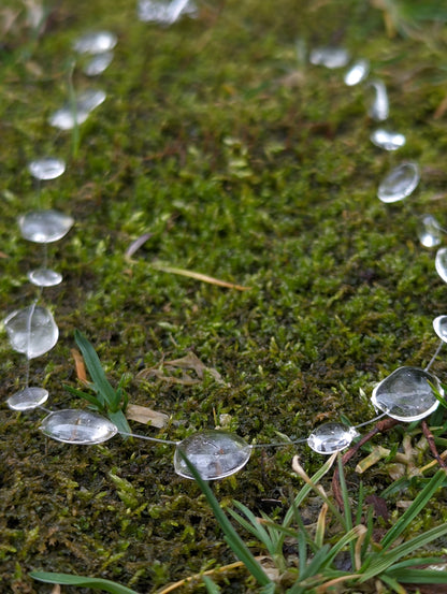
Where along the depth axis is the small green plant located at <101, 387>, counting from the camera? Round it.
Somewhere near 27 centimeters.
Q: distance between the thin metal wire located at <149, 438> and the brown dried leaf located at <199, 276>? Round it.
approx 7 centimeters
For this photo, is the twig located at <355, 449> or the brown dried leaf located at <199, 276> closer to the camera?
The twig is nearer the lens.
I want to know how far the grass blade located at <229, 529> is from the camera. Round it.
That's 23 centimeters.
